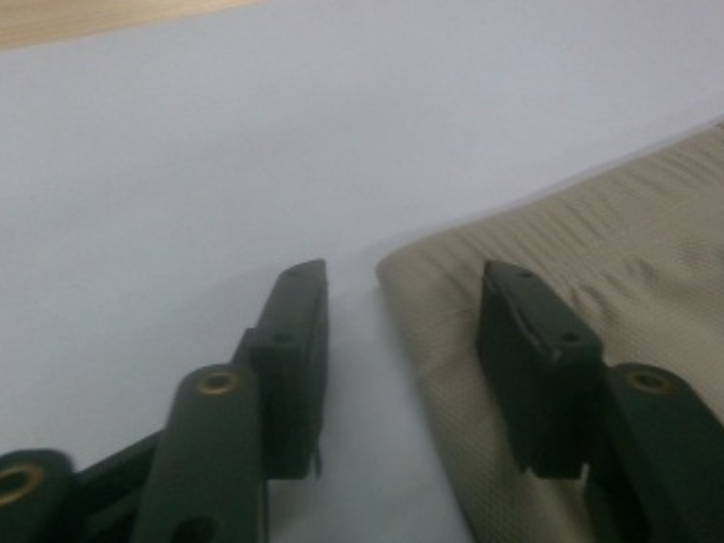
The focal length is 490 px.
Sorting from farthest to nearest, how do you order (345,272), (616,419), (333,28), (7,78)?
(333,28)
(7,78)
(345,272)
(616,419)

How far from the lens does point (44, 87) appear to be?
0.145 metres

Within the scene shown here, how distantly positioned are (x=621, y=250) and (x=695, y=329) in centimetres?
2.4

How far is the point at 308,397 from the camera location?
7.4 cm

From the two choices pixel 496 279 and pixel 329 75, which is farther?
pixel 329 75

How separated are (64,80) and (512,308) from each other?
0.483 ft

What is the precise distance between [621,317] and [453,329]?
0.036m

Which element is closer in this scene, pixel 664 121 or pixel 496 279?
pixel 496 279

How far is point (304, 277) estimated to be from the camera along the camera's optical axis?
93 millimetres

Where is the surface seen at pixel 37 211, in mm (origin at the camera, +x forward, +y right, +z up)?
(122, -82, 15)

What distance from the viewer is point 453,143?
148mm

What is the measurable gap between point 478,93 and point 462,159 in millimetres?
31

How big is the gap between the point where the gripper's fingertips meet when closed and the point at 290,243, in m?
0.032

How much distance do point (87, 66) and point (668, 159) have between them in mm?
180

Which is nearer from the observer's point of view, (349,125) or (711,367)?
(711,367)

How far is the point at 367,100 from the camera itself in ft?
0.508

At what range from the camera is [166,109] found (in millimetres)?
144

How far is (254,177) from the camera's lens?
13.4 cm

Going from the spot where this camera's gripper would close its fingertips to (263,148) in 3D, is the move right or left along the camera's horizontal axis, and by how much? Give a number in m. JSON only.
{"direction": "left", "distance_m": 0.037}

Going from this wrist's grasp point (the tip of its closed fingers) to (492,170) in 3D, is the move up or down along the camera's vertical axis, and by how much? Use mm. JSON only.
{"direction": "up", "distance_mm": 37}

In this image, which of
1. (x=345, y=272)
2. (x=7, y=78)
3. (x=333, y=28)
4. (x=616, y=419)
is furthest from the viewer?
(x=333, y=28)

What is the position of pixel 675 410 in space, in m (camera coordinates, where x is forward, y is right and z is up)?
(0.061, 0.039, -0.017)

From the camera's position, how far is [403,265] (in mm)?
105

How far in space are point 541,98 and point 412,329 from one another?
10.9cm

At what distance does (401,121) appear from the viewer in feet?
0.497

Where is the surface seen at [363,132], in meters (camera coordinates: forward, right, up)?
(0.147, 0.000, 0.042)

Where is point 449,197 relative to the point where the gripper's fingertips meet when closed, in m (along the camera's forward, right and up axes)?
(0.023, 0.016, 0.028)
